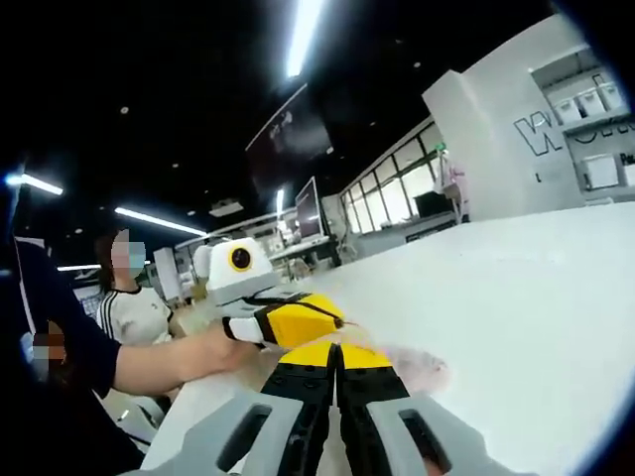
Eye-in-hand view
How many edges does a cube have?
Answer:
A cube has 12 edges.
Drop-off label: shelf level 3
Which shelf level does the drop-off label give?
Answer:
The label gives shelf level 3.
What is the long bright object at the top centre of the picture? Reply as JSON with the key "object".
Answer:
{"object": "ceiling light"}
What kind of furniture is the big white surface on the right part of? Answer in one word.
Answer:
Table
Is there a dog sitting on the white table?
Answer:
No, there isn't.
Tell me whether the point at (412, 369) is closer to the camera than pixel (350, 368). Yes or no?
Answer:
no
Please give distance of the point at (412, 369) from pixel (152, 194). Use cm.
Answer:
approx. 428.5 cm
